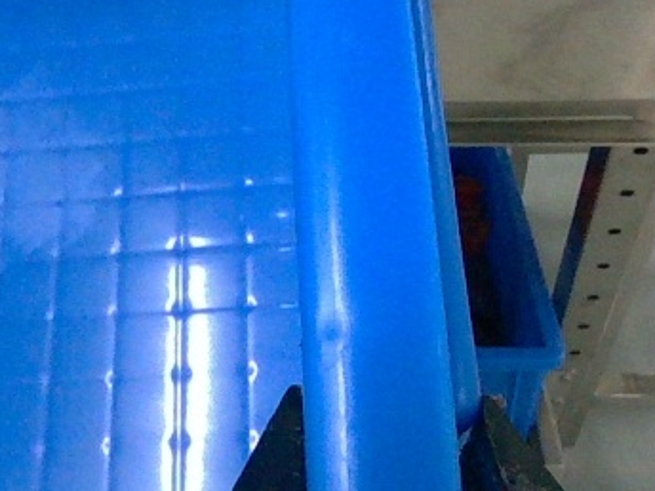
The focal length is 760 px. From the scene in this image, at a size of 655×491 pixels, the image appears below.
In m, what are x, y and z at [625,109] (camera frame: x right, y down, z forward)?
(0.195, -0.090, 0.504)

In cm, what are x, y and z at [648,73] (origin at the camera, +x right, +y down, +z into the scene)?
(19.9, -10.7, 47.6)

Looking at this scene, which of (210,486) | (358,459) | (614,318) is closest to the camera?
(358,459)

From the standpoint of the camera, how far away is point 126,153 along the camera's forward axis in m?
0.265

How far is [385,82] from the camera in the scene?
0.088m

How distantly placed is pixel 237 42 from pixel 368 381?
0.223 meters

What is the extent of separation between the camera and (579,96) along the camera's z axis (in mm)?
489

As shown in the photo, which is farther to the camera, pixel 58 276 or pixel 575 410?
pixel 575 410

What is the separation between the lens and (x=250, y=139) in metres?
0.265

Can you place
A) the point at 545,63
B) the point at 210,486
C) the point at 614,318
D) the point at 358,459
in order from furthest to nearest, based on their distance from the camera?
the point at 614,318
the point at 545,63
the point at 210,486
the point at 358,459

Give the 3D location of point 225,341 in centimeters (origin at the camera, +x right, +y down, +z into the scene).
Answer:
(-3.2, 3.0, 24.0)

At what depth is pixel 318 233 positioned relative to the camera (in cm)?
8.2

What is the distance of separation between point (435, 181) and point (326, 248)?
1.4 cm

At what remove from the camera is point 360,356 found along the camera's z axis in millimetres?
77

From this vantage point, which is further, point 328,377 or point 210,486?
point 210,486

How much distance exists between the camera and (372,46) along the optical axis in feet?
0.293

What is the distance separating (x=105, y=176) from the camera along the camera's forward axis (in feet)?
0.863

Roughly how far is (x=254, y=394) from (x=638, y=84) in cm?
36.4

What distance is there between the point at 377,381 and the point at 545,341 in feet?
2.383

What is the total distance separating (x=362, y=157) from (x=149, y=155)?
0.193m

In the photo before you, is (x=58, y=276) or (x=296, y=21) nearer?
(x=296, y=21)

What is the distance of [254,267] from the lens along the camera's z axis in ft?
0.814

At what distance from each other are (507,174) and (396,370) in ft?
2.797
